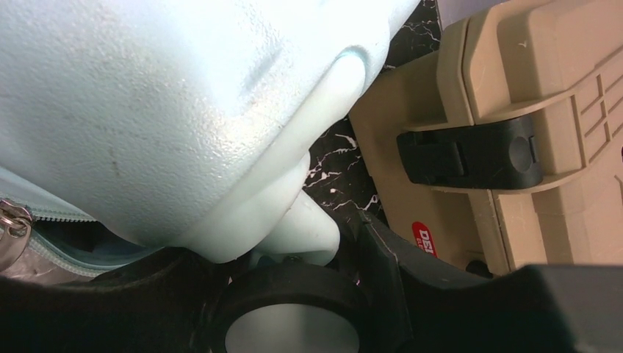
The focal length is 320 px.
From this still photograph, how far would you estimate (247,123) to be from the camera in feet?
0.239

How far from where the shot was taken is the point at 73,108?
0.064m

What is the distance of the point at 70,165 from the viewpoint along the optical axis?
0.070m

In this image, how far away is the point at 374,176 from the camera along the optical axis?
38.0 cm

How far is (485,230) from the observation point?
256mm

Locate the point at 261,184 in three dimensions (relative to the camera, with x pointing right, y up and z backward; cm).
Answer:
(-1.3, -0.1, -8.3)

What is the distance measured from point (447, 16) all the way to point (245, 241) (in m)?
0.518

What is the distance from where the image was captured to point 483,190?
0.790ft

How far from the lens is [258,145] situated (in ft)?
0.247

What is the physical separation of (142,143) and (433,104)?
0.244m

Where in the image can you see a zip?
[30, 221]

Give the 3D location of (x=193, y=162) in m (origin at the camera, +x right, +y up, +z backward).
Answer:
(-0.027, 0.004, -0.071)

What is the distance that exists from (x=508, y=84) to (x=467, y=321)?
217 mm

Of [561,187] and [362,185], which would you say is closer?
[561,187]

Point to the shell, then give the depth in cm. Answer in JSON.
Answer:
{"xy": [168, 103], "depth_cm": 6.6}

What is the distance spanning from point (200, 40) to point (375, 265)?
0.259 feet

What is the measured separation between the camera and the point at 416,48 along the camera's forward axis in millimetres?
445

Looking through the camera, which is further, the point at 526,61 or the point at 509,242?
the point at 509,242

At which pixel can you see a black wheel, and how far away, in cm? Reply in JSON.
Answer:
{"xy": [289, 309], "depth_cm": 9.5}

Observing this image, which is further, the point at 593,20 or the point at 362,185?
the point at 362,185
